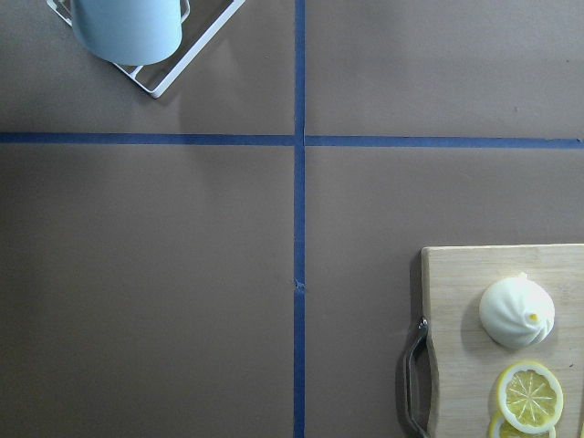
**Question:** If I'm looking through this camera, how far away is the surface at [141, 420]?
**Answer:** The camera is 36.8 cm from the surface at [141, 420].

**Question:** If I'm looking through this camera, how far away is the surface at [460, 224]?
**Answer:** The camera is 39.2 cm from the surface at [460, 224].

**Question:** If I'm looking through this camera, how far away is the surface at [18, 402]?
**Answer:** The camera is 36.5 cm from the surface at [18, 402].

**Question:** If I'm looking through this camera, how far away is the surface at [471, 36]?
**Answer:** The camera is 40.6 cm from the surface at [471, 36].

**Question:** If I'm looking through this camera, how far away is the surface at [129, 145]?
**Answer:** The camera is 38.6 cm from the surface at [129, 145].

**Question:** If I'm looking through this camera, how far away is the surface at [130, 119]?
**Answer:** The camera is 38.7 cm from the surface at [130, 119].

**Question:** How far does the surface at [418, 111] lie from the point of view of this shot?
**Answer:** It's roughly 39.8 cm from the lens.

